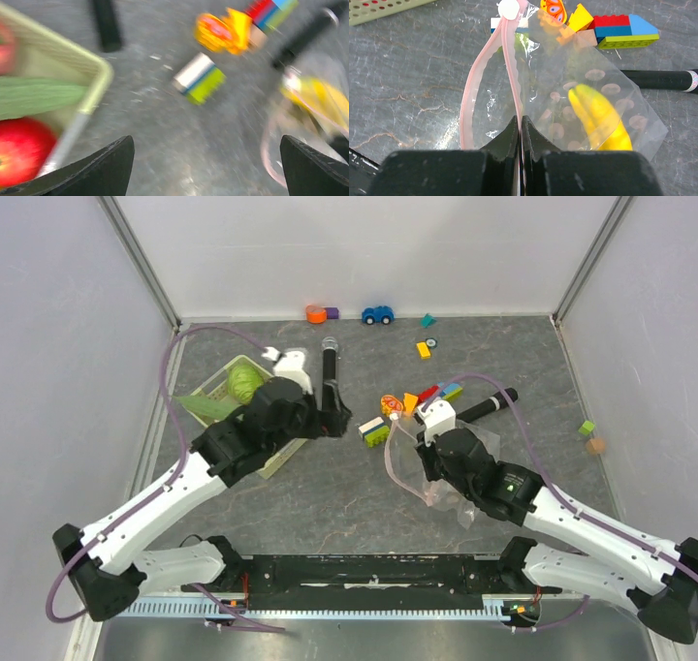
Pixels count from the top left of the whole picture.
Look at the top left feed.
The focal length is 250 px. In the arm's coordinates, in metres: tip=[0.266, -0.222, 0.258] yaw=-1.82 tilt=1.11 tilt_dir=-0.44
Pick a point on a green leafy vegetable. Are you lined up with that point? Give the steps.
Green leafy vegetable: at (17, 96)
Going straight down, the gripper lands at: (150, 153)
Gap right in the image ≈ -0.147 m
Gap up in the image ≈ 0.054 m
Image right, in the arm's axes = (cos(yaw), sin(yaw)) = (cos(-1.82), sin(-1.82)) = (-0.247, -0.969)
Image up, in the arm's axes = (-sin(yaw), cos(yaw)) = (0.969, -0.247)
Move = gap right · image right + gap up · image up = -0.147 · (-0.247, -0.969) + 0.054 · (0.969, -0.247) = (0.089, 0.129) m
Goal = tip + move = (0.266, -0.222) + (0.089, 0.129) = (0.355, -0.093) m
Distance to move = √(0.089² + 0.129²) = 0.157 m
Lined up (within 0.02 m)? 0.157 ≥ 0.02, so no
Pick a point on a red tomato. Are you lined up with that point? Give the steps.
Red tomato: at (9, 151)
Going straight down, the gripper lands at: (150, 153)
Gap right in the image ≈ -0.150 m
Gap up in the image ≈ -0.001 m
Image right, in the arm's axes = (cos(yaw), sin(yaw)) = (cos(-1.82), sin(-1.82)) = (-0.247, -0.969)
Image up, in the arm's axes = (-sin(yaw), cos(yaw)) = (0.969, -0.247)
Move = gap right · image right + gap up · image up = -0.150 · (-0.247, -0.969) + (-0.001) · (0.969, -0.247) = (0.036, 0.146) m
Goal = tip + move = (0.266, -0.222) + (0.036, 0.146) = (0.302, -0.076) m
Distance to move = √(0.036² + 0.146²) = 0.150 m
Lined up (within 0.02 m)? 0.150 ≥ 0.02, so no
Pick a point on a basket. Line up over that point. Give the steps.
Basket: at (96, 66)
Going straight down, the gripper lands at: (150, 153)
Gap right in the image ≈ -0.077 m
Gap up in the image ≈ 0.099 m
Image right, in the arm's axes = (cos(yaw), sin(yaw)) = (cos(-1.82), sin(-1.82)) = (-0.247, -0.969)
Image up, in the arm's axes = (-sin(yaw), cos(yaw)) = (0.969, -0.247)
Move = gap right · image right + gap up · image up = -0.077 · (-0.247, -0.969) + 0.099 · (0.969, -0.247) = (0.115, 0.050) m
Goal = tip + move = (0.266, -0.222) + (0.115, 0.050) = (0.381, -0.172) m
Distance to move = √(0.115² + 0.050²) = 0.125 m
Already lined up (within 0.02 m)? 0.125 ≥ 0.02, so no
